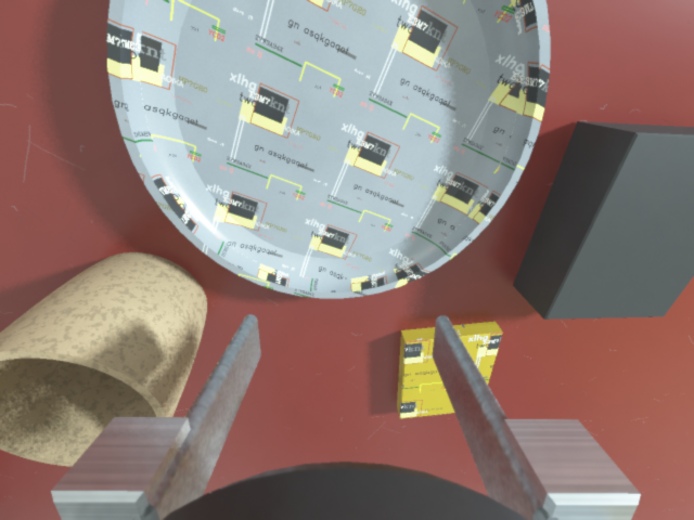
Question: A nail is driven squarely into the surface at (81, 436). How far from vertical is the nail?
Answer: 89°.

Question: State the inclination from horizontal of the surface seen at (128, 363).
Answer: 90°.

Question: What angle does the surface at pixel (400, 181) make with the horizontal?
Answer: 0°.

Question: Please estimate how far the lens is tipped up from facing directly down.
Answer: 31°.

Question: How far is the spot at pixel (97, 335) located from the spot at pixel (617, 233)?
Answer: 22.9 cm.

